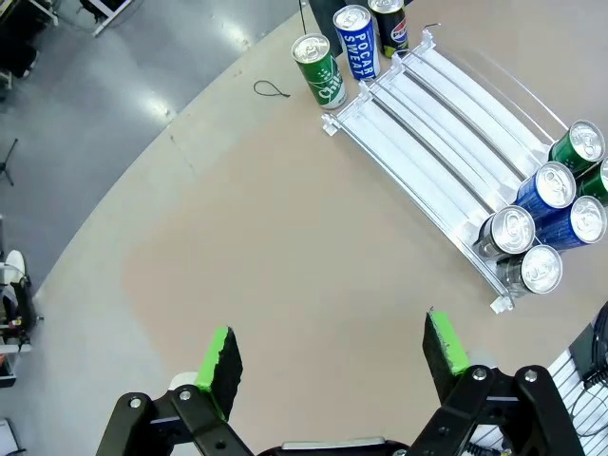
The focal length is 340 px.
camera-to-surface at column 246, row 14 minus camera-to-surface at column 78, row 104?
Approx. -0.32 m.
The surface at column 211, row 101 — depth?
Approx. 1.70 m.
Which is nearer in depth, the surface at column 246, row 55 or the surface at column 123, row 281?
The surface at column 123, row 281.
